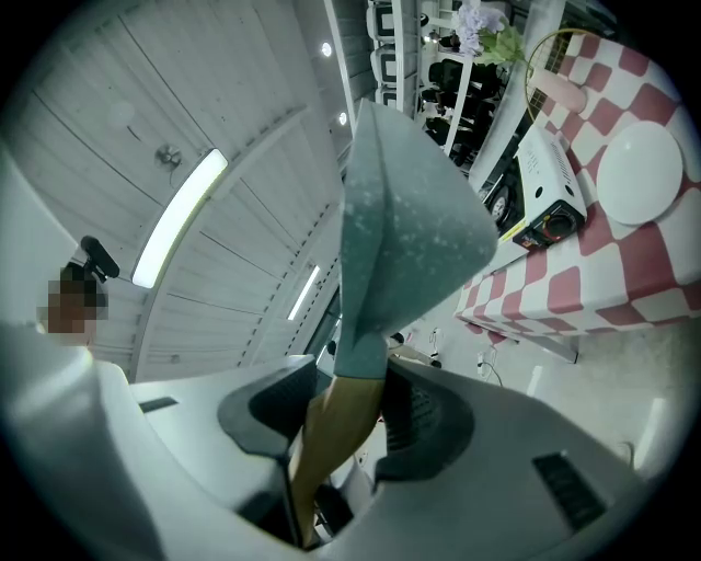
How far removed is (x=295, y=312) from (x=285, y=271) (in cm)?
90.5

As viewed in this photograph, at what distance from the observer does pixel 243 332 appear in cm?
244.3

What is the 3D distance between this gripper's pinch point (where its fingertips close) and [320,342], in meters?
4.520

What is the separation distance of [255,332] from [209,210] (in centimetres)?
235.3

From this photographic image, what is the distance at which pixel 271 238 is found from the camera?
7.442ft

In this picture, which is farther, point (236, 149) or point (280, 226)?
point (280, 226)

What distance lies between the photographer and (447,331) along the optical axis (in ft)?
8.010

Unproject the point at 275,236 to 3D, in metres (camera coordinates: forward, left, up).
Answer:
(2.330, 1.111, 0.643)

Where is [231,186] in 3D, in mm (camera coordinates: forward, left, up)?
(1267, 1121, 877)

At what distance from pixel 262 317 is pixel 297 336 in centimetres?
179.9

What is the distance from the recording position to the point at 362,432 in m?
0.064

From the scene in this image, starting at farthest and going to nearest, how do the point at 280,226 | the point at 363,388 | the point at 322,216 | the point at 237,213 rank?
the point at 322,216
the point at 280,226
the point at 237,213
the point at 363,388

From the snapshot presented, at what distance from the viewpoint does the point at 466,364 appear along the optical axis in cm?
143.4

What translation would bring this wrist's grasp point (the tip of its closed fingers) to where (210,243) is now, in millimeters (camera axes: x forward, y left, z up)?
(1339, 1464, 428)

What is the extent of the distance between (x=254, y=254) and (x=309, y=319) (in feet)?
9.099

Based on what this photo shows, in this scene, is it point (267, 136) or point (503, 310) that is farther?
point (267, 136)

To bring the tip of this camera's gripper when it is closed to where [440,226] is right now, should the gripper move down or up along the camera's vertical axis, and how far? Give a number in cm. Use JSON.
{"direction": "up", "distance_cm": 7.1}

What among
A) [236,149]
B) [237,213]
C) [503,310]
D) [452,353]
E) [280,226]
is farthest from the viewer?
[280,226]

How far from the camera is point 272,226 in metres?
2.192

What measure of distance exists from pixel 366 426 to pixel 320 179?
10.559 ft

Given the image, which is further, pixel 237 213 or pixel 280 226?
pixel 280 226

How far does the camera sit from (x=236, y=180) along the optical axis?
4.182ft

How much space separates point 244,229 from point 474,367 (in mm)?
2913

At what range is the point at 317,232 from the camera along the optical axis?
10.526ft

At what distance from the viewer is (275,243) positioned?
7.868 ft

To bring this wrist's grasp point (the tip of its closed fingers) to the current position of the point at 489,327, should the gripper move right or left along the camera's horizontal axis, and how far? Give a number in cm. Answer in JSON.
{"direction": "right", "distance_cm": 48.7}

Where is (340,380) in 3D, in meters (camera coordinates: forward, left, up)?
(0.068, 0.004, -0.046)
